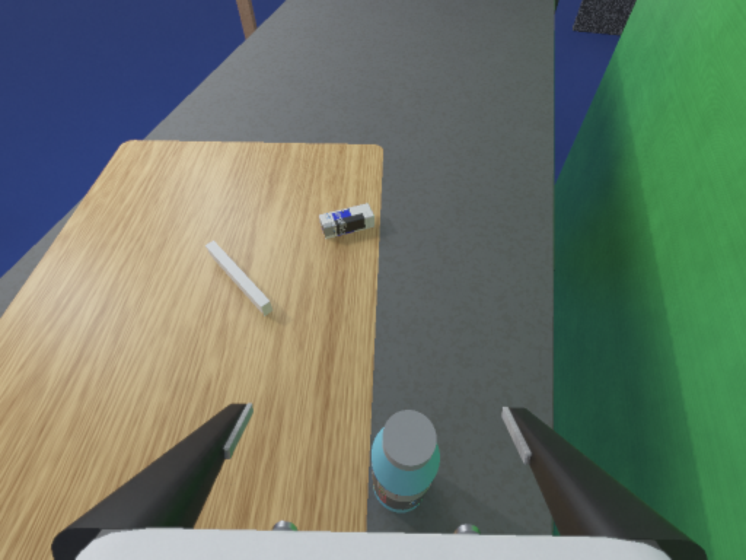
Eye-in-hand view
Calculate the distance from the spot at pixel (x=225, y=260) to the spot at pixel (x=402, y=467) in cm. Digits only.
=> 31.0
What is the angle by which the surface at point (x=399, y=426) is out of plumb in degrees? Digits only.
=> 90
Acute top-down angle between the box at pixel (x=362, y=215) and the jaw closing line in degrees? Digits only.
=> 20
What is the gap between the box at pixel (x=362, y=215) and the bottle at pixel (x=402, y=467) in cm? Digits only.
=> 25.3
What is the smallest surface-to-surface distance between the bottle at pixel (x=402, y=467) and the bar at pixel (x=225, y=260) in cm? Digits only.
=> 18.4
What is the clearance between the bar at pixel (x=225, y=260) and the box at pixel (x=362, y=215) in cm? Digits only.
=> 10.3
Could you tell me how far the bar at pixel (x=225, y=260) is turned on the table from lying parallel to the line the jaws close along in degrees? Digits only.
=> 46
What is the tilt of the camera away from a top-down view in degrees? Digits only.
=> 37
